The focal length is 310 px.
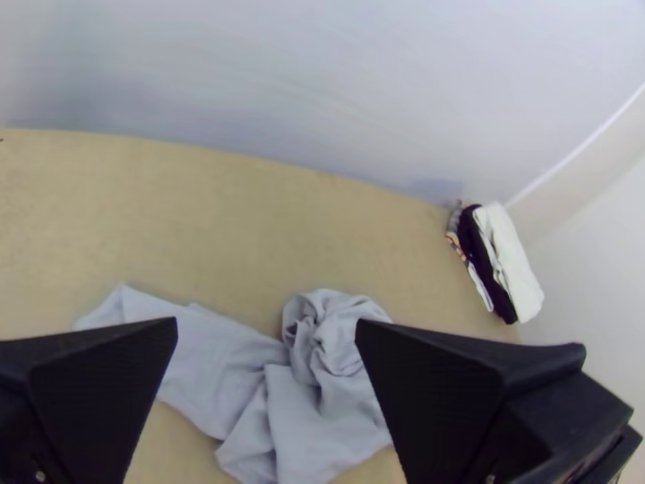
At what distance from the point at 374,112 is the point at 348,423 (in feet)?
1.74

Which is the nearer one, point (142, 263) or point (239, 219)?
point (142, 263)

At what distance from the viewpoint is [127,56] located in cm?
32.8

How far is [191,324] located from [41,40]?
18.10 inches

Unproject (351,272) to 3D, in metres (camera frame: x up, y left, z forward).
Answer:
(-0.048, -0.046, 0.486)

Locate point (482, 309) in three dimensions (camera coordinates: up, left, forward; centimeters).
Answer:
(-16.0, -40.0, 67.8)

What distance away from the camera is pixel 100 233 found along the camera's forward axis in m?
0.29

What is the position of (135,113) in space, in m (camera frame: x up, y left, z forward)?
(0.223, 0.304, 0.419)

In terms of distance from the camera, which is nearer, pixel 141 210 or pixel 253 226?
pixel 141 210

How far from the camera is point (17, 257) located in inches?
8.54

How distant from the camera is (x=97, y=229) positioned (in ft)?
0.96

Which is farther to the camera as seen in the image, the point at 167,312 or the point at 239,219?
the point at 239,219

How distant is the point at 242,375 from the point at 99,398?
0.25m

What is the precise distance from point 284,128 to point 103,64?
1.133ft

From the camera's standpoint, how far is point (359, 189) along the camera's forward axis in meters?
0.61

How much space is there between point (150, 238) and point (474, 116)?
0.71 m

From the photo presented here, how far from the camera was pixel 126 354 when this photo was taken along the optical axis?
2.47 inches

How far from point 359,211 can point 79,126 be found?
1.770 ft

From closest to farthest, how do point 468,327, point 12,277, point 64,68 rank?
point 12,277, point 64,68, point 468,327

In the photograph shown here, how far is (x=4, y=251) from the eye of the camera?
208 mm

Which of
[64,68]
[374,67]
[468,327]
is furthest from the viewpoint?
[468,327]

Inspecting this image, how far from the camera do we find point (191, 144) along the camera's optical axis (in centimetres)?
51.8

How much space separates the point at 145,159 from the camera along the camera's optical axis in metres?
0.38
